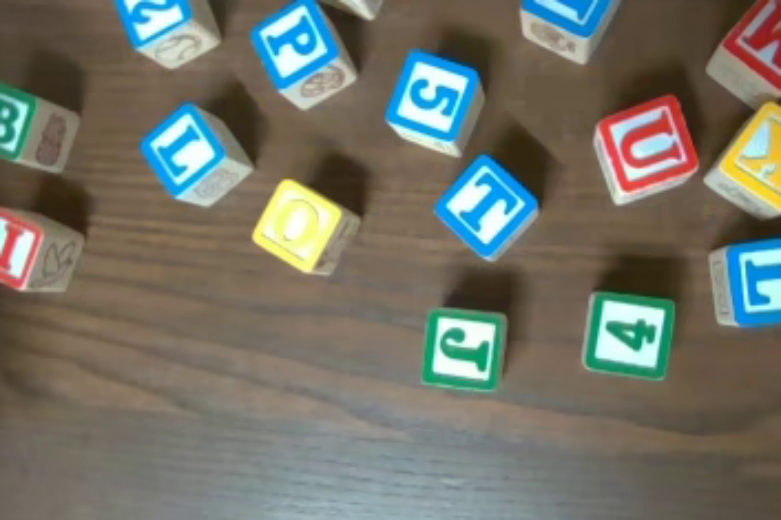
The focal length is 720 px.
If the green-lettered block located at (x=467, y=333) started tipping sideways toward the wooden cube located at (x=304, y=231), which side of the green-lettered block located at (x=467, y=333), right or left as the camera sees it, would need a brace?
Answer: left
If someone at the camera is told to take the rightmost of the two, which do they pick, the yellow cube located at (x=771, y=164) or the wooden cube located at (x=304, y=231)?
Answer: the yellow cube
